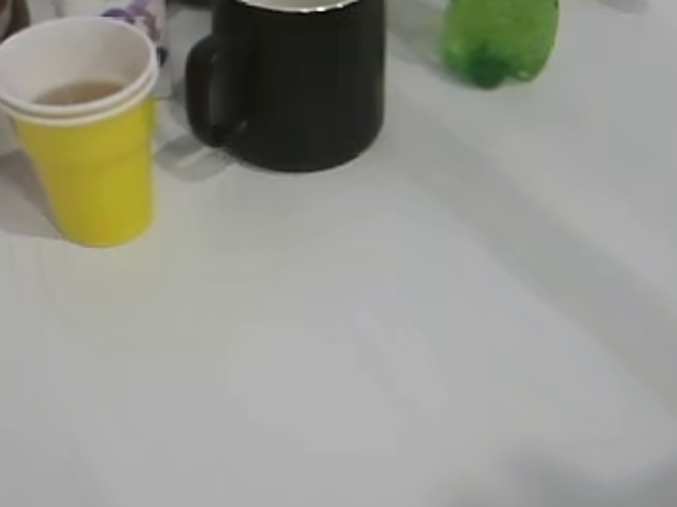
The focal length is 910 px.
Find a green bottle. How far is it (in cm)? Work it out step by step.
Position in the image: (500, 19)
Edges: (449, 4), (556, 22)
Apparent size = sqrt((556 - 449)^2 + (22 - 4)^2) = 109 px
Physical size ≈ 5.6 cm
Distance from the camera = focal length * physical size / apparent size = 910 * 5.6 / 109 = 46.8 cm
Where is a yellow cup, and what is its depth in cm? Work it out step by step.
Position in the image: (90, 155)
Edges: (48, 23), (149, 224)
Apparent size = sqrt((149 - 48)^2 + (224 - 23)^2) = 225 px
Physical size ≈ 9.8 cm
Distance from the camera = focal length * physical size / apparent size = 910 * 9.8 / 225 = 39.6 cm
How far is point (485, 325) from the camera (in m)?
0.386
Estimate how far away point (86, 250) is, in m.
0.429
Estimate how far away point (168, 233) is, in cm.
43.5
